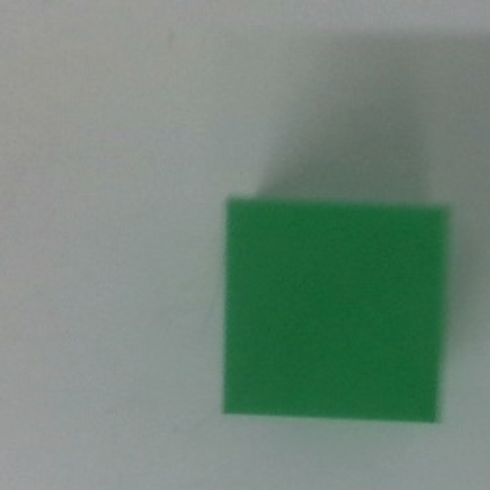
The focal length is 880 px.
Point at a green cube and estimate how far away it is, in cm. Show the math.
Location: (336, 264)
Opposite edges: (227, 305), (444, 314)
Size in the image = √((444 − 227)² + (314 − 305)²) = 217 px
Physical size ≈ 4.8 cm
Distance from the camera = focal length × physical size / size in the image = 880 × 4.8 / 217 = 19.5 cm
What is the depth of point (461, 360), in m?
0.25
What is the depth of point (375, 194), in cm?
24.3
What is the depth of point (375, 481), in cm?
25.5
